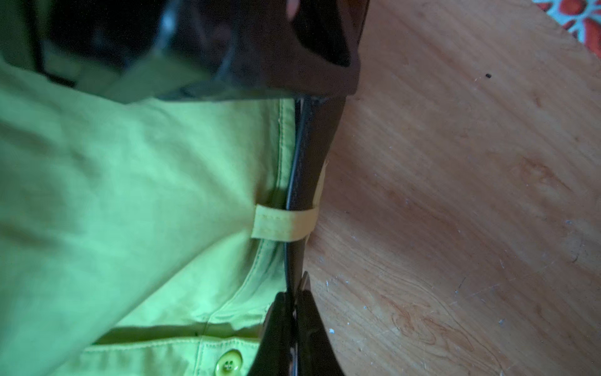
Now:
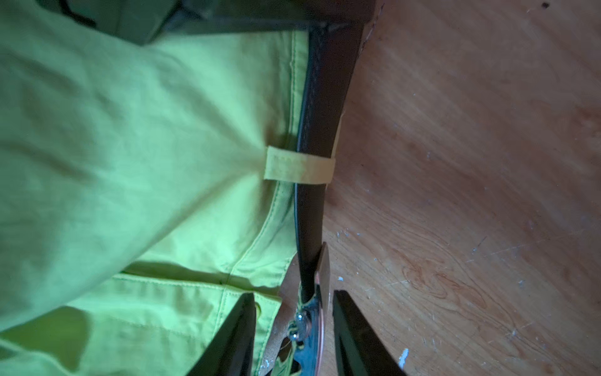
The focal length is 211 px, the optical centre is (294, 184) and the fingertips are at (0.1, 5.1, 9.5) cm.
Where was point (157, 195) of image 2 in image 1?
[134, 261]
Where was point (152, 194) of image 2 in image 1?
[128, 259]
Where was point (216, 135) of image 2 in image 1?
[203, 195]
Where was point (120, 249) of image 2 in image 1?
[85, 327]
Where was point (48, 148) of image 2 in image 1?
[8, 215]
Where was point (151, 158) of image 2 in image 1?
[129, 220]
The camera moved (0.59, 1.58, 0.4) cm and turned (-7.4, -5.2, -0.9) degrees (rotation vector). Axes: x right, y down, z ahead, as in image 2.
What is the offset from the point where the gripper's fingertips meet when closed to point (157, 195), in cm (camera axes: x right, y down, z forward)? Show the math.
In image 1: (134, 261)
Lens distortion: small, but non-square pixels can throw off triangulation
Depth by eye ≈ 8.6 cm
Right of the camera = (x − centre x) × depth / focal length = (157 − 294) × 8.6 / 211 = -5.6 cm
Down from the camera = (y − centre y) × depth / focal length = (195 − 184) × 8.6 / 211 = 0.4 cm
From the fingertips = (right, down, depth) − fingertips = (-5.6, 0.4, 8.6) − (0.1, 5.1, 9.5) = (-5.7, -4.7, -0.9) cm
If I closed now, would that point be between the fingertips? no
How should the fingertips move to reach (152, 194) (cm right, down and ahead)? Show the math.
In image 1: (128, 259)
Lens distortion: small, but non-square pixels can throw off triangulation
Depth by eye ≈ 8.5 cm
Right of the camera = (x − centre x) × depth / focal length = (152 − 294) × 8.5 / 211 = -5.7 cm
Down from the camera = (y − centre y) × depth / focal length = (194 − 184) × 8.5 / 211 = 0.4 cm
From the fingertips = (right, down, depth) − fingertips = (-5.7, 0.4, 8.5) − (0.1, 5.1, 9.5) = (-5.8, -4.7, -1.0) cm
If I closed now, would that point be between the fingertips? no
